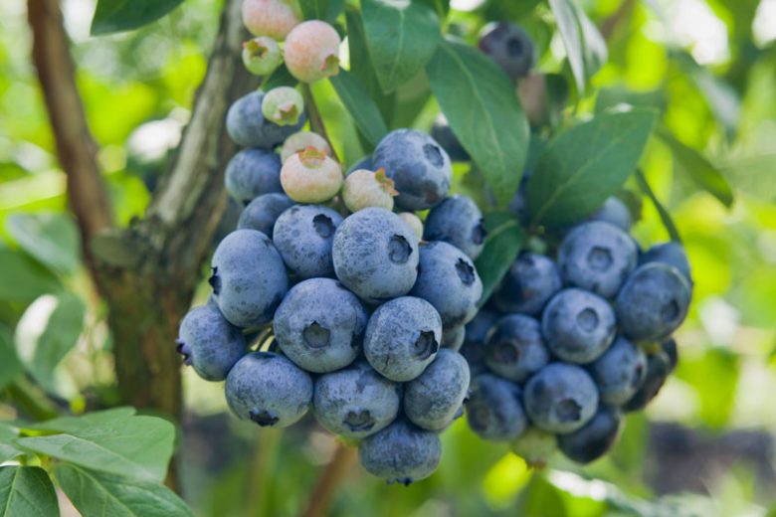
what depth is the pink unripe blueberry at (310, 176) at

8.9 in

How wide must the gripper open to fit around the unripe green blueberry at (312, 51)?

0.4 in

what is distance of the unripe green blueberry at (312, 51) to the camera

9.5 in

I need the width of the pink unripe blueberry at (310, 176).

0.4 in

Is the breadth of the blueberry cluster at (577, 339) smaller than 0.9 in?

no

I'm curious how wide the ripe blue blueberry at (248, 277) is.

0.6 in

